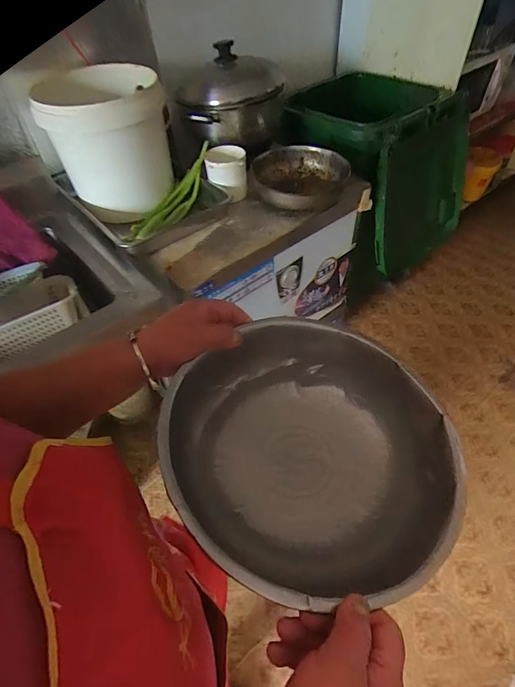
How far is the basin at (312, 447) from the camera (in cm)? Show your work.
Endpoints: (158, 464), (465, 466)
Actual size ≈ 33.1 cm
Size in the image = √((465 − 158)² + (466 − 464)²) = 307 px
Focal length ≈ 390 px
Distance from the camera = focal length × actual size ÷ size in the image = 390 × 33.1 ÷ 307 = 42.0 cm
